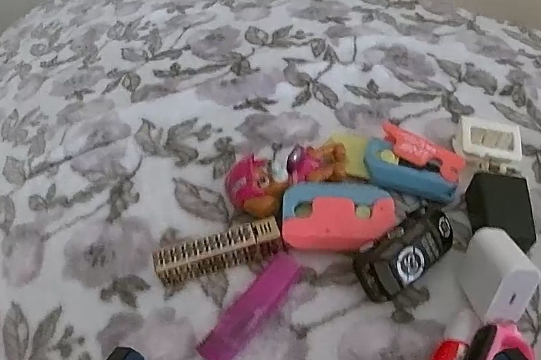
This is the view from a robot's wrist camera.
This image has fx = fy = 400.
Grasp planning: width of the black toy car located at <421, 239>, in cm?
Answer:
Probably around 3.2 cm.
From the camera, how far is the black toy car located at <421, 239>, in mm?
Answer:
I'd estimate 225 mm.
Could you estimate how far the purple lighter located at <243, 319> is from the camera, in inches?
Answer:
I'd say 8.8 in.
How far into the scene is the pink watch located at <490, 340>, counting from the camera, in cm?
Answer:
Its depth is about 19.1 cm.
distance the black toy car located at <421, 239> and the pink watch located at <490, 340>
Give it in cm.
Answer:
About 6.9 cm.
